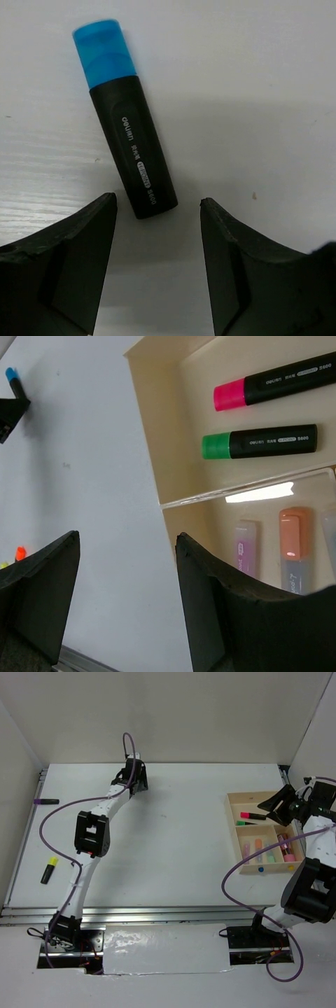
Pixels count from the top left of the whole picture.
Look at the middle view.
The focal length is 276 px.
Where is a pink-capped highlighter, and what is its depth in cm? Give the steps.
Pixel: (275, 385)
Opposite edges: (274, 369), (281, 397)
Size in pixels = √((281 − 274)² + (397 − 369)²) = 29 px
Real size ≈ 2.5 cm
Depth = focal length × real size ÷ size in pixels = 276 × 2.5 ÷ 29 = 23.8 cm
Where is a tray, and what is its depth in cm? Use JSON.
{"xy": [151, 409], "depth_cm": 29.1}
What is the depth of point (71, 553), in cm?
13.1
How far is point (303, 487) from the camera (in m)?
0.244
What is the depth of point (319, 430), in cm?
23.2
